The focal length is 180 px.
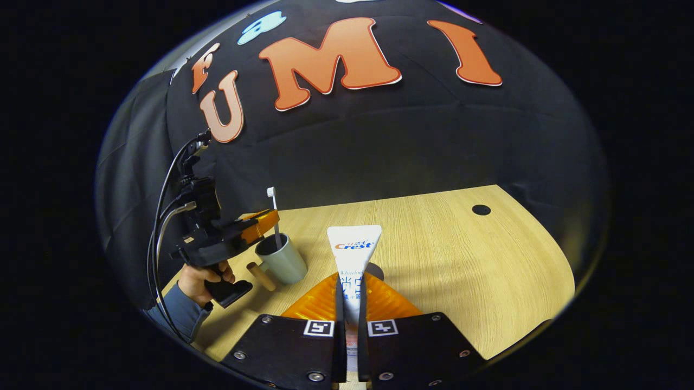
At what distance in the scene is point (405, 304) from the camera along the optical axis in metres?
0.084

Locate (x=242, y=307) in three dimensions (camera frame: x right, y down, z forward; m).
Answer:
(-0.223, 0.251, 0.245)

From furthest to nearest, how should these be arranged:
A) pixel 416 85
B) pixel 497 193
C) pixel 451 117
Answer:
pixel 497 193
pixel 451 117
pixel 416 85

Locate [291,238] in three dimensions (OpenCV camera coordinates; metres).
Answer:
(-0.165, 0.121, 0.478)

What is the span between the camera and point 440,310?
17.9 centimetres

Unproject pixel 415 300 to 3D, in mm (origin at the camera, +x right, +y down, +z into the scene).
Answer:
(103, 173, 213)

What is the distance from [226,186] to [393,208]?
76.8cm

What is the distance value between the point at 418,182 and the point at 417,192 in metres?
0.040

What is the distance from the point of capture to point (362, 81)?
328 mm

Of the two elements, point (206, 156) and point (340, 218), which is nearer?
point (340, 218)

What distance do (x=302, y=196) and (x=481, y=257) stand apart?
58.7cm

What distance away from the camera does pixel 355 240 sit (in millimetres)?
159

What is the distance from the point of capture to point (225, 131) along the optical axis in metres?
0.505

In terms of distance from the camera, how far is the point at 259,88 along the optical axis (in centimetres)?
37.4

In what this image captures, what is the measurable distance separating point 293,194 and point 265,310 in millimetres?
474

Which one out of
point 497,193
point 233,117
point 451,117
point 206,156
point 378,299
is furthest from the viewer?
point 206,156

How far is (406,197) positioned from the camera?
0.526 meters

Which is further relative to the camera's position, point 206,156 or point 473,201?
point 206,156

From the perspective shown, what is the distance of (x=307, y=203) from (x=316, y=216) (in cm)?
10.3

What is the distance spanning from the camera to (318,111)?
408 millimetres

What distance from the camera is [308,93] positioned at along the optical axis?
374mm

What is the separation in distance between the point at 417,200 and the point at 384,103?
0.327 meters
